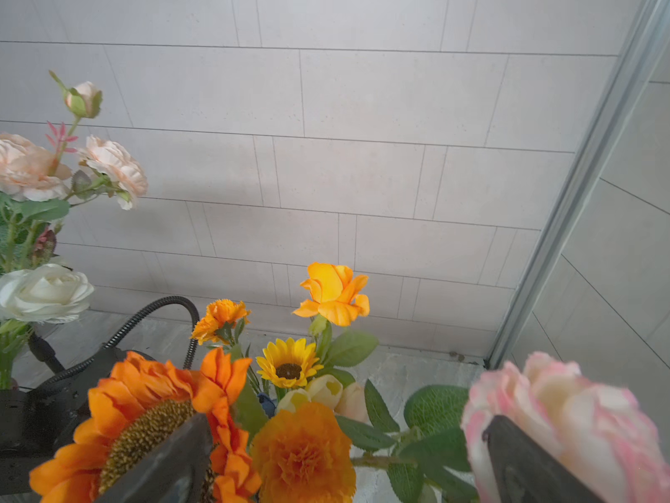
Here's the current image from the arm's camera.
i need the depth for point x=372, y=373 About 64.5 cm
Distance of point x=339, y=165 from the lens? About 53.5 cm
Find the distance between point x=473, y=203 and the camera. About 51.7 cm
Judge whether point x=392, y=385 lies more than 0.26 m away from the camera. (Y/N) Y
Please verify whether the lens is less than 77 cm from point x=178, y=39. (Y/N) Y
